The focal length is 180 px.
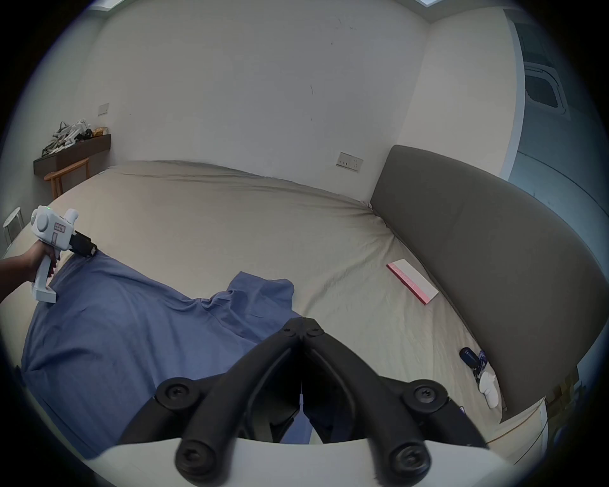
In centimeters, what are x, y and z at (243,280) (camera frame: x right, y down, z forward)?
(-13.6, 8.1, 37.9)

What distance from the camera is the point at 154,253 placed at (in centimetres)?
35.4

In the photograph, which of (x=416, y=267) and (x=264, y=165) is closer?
(x=416, y=267)

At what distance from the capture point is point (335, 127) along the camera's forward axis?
0.997m

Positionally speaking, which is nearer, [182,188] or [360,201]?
[182,188]

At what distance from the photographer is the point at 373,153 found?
1.107 m

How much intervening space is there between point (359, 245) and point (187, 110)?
1334mm

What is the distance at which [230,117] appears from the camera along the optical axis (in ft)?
2.918

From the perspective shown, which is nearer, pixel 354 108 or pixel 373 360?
pixel 373 360

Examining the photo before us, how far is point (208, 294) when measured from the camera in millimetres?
330

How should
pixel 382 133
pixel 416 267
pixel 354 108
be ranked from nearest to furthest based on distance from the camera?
1. pixel 416 267
2. pixel 354 108
3. pixel 382 133

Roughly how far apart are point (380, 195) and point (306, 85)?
2.848 feet

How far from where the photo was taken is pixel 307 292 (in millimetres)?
417

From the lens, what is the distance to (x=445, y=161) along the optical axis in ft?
1.994

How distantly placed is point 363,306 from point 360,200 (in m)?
1.029

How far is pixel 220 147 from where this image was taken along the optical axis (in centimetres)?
99.1

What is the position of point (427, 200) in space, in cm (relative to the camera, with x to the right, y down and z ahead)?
(59.1, -20.7, 72.1)

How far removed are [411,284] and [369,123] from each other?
104.5cm

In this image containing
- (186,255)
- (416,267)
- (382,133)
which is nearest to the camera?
(186,255)

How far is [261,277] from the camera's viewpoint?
0.415 metres

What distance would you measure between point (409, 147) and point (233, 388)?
4.111 feet

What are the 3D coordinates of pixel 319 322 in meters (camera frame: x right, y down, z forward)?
(0.031, 0.166, 0.355)

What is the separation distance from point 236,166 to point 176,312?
41.85 inches
